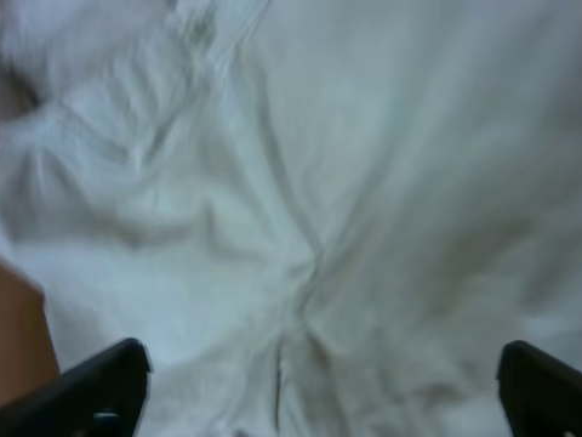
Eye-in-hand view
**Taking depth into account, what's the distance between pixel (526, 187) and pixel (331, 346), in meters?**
0.139 m.

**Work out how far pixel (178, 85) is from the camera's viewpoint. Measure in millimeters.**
266 mm.

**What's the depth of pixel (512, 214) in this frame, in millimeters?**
176 mm.

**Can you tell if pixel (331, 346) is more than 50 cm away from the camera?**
Nope.

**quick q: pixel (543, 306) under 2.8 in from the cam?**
Nope.

